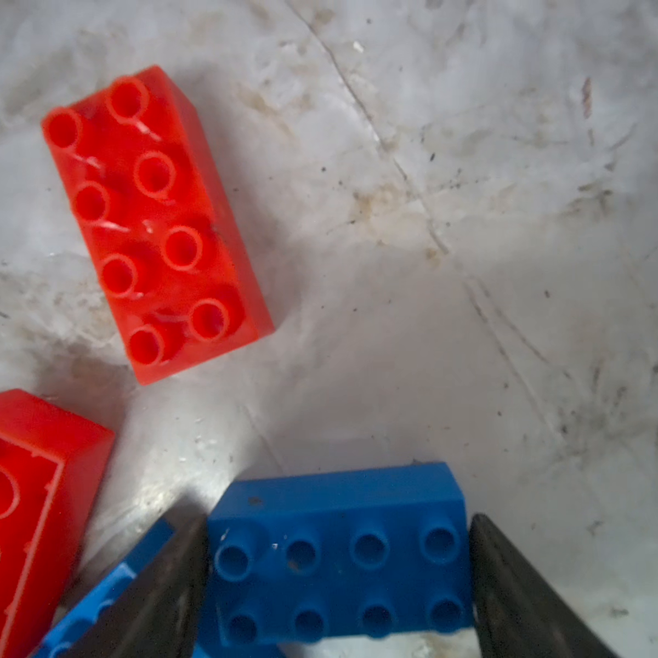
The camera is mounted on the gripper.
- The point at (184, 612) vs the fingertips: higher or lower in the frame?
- lower
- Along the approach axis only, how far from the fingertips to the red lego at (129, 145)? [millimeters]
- 34 millimeters
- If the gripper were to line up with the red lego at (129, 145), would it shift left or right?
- left
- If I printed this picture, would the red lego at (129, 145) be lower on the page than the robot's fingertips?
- no
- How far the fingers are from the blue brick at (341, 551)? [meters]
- 0.009 meters
